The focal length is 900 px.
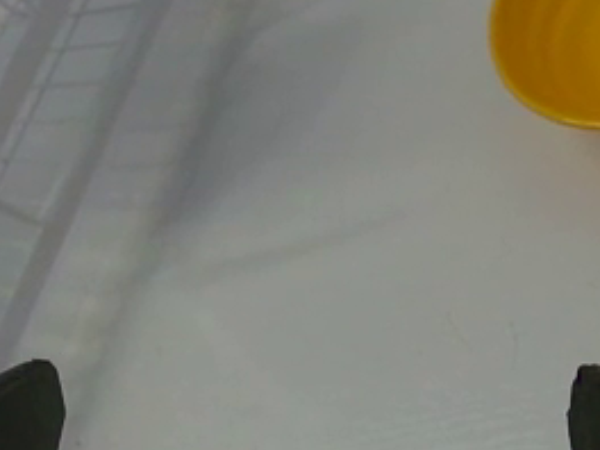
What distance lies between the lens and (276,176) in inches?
18.44

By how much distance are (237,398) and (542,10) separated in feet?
0.711

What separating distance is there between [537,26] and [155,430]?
256 mm

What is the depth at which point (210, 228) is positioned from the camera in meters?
0.479

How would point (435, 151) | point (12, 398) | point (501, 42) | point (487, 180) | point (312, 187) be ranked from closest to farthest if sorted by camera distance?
point (12, 398), point (501, 42), point (487, 180), point (435, 151), point (312, 187)

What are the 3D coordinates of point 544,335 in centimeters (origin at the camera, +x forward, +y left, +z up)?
(33.8, -9.4, -4.2)

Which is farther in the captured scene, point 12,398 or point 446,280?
point 446,280

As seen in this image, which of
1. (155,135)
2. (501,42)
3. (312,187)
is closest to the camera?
(501,42)

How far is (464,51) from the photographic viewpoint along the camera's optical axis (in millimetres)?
433

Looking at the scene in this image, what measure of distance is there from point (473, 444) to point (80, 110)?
0.382 meters

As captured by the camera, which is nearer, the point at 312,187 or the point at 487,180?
the point at 487,180

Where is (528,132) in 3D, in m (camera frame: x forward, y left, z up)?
(0.387, -0.100, 0.040)

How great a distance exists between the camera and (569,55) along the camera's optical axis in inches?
14.25

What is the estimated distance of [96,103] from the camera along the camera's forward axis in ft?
1.915

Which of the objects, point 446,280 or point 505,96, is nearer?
point 446,280

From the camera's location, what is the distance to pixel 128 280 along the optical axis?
49.9 centimetres

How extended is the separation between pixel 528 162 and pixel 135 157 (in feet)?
0.850

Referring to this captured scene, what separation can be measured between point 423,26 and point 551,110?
14.1 cm

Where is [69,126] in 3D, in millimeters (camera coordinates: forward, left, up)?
(609, 154, 65)

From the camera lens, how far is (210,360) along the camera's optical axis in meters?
0.434

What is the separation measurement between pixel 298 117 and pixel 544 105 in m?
0.171

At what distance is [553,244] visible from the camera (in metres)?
0.355

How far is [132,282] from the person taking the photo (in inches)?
19.52
